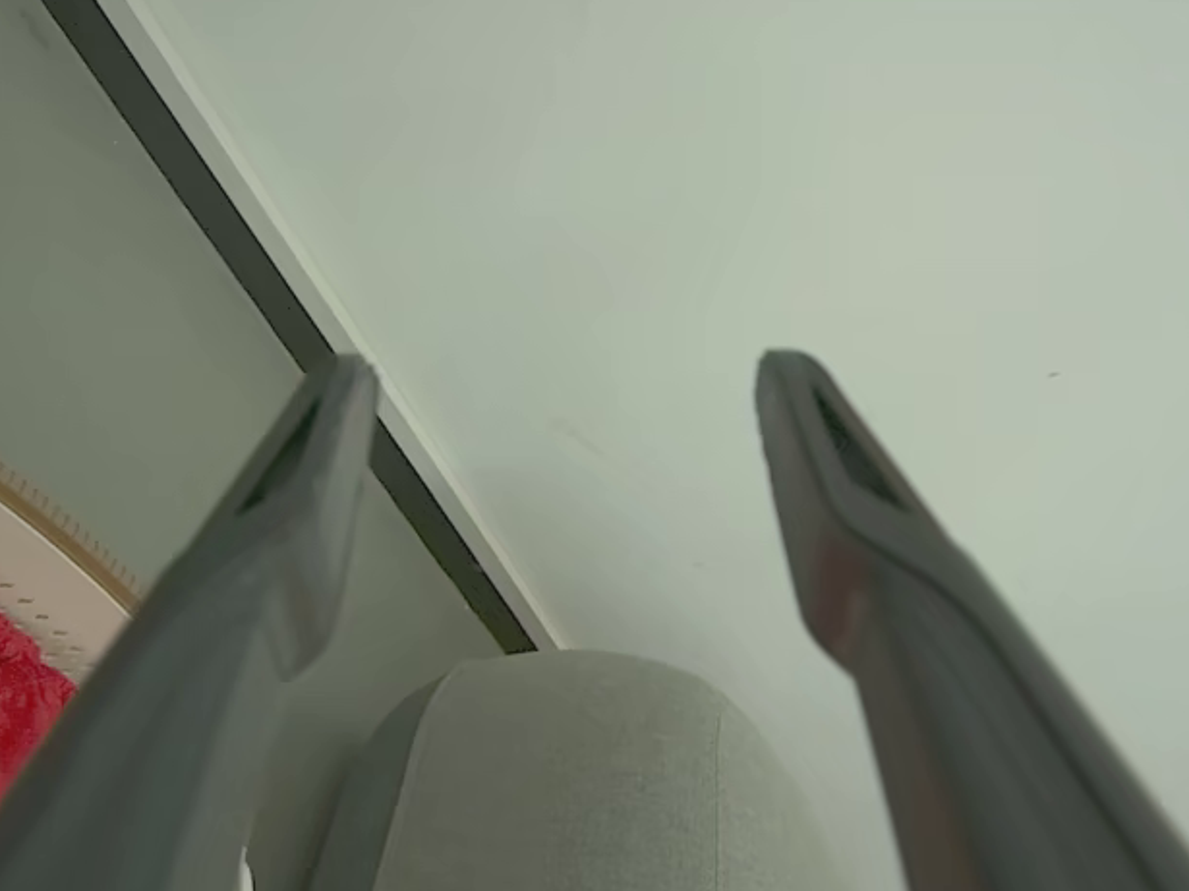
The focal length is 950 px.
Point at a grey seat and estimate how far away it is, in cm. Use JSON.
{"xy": [573, 812], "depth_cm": 59.9}
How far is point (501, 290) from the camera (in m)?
0.775
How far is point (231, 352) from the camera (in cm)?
77.6
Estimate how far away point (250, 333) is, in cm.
80.3
